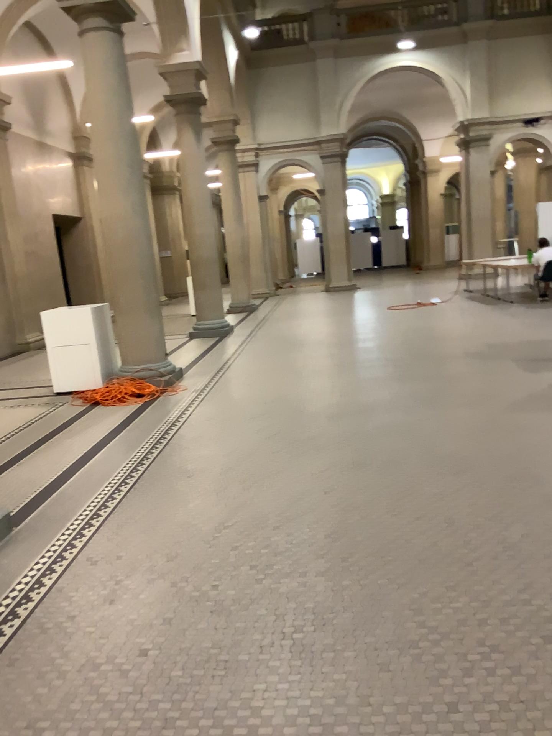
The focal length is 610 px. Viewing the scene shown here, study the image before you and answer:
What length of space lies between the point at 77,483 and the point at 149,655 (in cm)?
204

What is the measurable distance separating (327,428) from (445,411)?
997 mm

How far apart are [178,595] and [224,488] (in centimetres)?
117

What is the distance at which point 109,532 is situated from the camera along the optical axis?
11.0ft

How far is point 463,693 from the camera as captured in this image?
1.98 metres

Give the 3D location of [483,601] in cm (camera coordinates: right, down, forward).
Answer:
(83, 97, 244)

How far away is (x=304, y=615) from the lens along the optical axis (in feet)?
8.08

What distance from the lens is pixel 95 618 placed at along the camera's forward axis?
257 cm

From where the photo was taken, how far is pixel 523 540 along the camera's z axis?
9.46 ft

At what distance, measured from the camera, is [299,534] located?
3143 mm

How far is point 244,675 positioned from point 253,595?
0.50 meters

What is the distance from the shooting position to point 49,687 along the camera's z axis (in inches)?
86.1

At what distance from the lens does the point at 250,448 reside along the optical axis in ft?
14.9

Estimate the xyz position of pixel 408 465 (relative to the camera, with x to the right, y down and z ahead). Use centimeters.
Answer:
(86, 68, 394)

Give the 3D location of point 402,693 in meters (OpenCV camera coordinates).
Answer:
(0.42, 1.09, 2.00)

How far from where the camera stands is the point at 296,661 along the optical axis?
2.20m

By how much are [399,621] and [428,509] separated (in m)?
1.02
